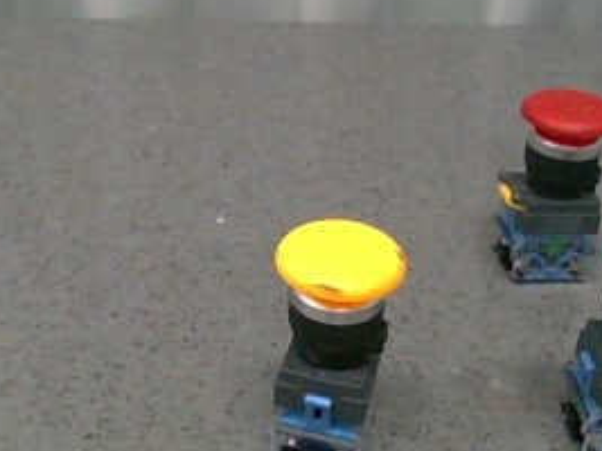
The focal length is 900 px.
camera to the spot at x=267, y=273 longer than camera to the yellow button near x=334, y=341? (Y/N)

Y

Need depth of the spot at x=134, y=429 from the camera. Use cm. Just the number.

29.7

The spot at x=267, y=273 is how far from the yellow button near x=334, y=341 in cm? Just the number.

11.8

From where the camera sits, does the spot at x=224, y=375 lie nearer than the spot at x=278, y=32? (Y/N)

Y

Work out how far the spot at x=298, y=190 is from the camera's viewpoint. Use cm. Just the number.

44.5

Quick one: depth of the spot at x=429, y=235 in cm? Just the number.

41.5

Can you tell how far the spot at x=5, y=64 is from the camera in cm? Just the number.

56.5

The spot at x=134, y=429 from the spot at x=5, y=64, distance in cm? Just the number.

34.6

